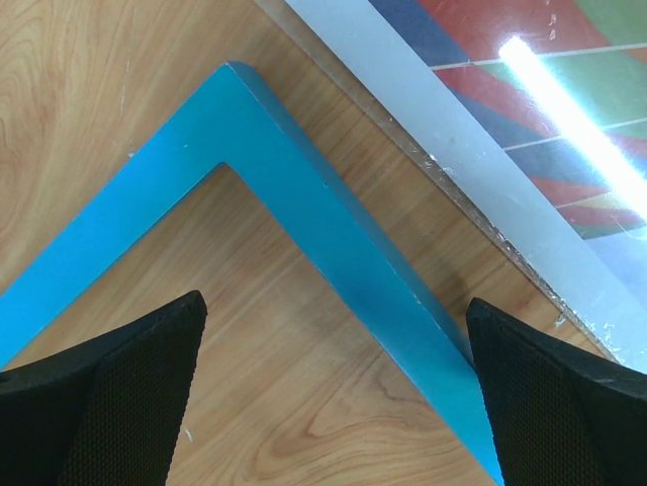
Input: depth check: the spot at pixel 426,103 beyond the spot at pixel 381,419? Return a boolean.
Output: False
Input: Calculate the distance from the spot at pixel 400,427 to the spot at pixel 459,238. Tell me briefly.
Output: Roughly 8.2 centimeters in a straight line.
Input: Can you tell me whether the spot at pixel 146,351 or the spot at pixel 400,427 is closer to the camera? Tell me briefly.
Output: Going with the spot at pixel 146,351.
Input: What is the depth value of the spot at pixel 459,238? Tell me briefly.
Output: About 14.4 centimeters from the camera.
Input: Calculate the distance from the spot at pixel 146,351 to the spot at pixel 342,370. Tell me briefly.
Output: Looks like 8.5 centimeters.
